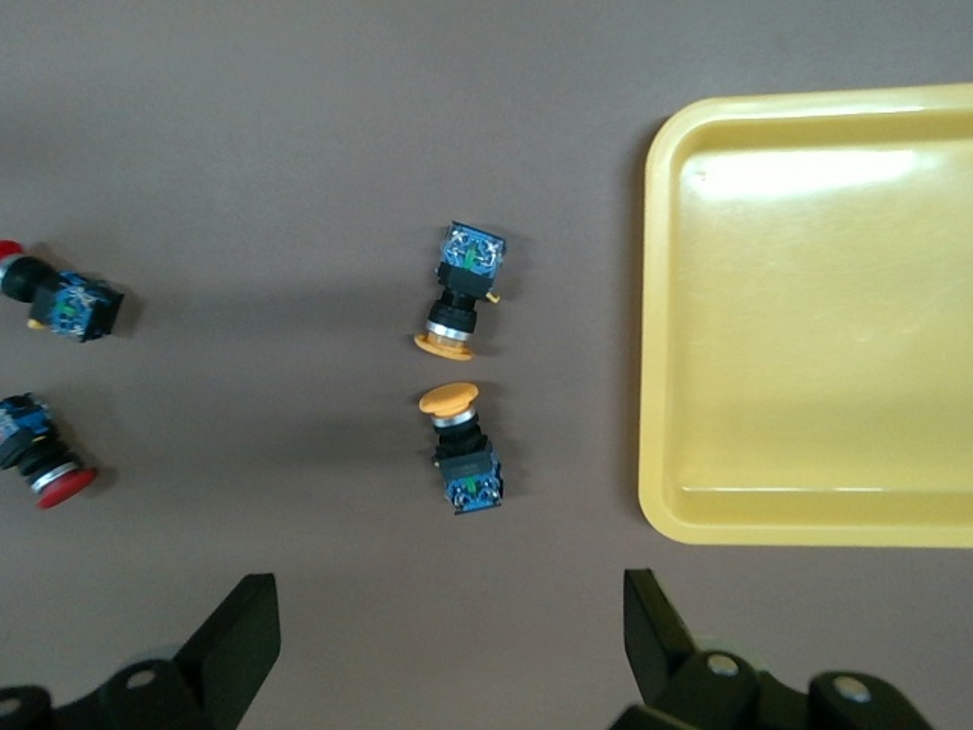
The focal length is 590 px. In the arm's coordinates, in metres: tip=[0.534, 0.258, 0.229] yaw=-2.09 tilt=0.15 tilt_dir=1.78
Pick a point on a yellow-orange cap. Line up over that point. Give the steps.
Yellow-orange cap: at (444, 402)
Spot straight below the gripper: (510, 381)
Error right in the picture ~ -0.038 m
Error up in the picture ~ -0.004 m
Picture right, in the arm's axes = (cos(yaw), sin(yaw)) = (cos(-2.09), sin(-2.09)) = (-0.496, -0.868)
Picture up, in the arm's axes = (-sin(yaw), cos(yaw)) = (0.868, -0.496)
Move = error right * picture right + error up * picture up = -0.038 * (-0.496, -0.868) + (-0.004) * (0.868, -0.496) = (0.015, 0.035) m
Goal = tip + move = (0.534, 0.258) + (0.015, 0.035) = (0.549, 0.293) m
Length of the move = sqrt(0.015**2 + 0.035**2) = 0.038 m
Lined up already (within 0.02 m)? 0.038 >= 0.02, so no
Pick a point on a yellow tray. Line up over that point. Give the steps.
Yellow tray: at (809, 282)
Spot straight below the gripper: (510, 381)
Error right in the picture ~ 0.184 m
Error up in the picture ~ 0.066 m
Picture right, in the arm's axes = (cos(yaw), sin(yaw)) = (cos(-2.09), sin(-2.09)) = (-0.496, -0.868)
Picture up, in the arm's axes = (-sin(yaw), cos(yaw)) = (0.868, -0.496)
Move = error right * picture right + error up * picture up = 0.184 * (-0.496, -0.868) + 0.066 * (0.868, -0.496) = (-0.034, -0.192) m
Goal = tip + move = (0.534, 0.258) + (-0.034, -0.192) = (0.500, 0.066) m
Length of the move = sqrt((-0.034)**2 + (-0.192)**2) = 0.195 m
Lined up already (within 0.02 m)? 0.195 >= 0.02, so no
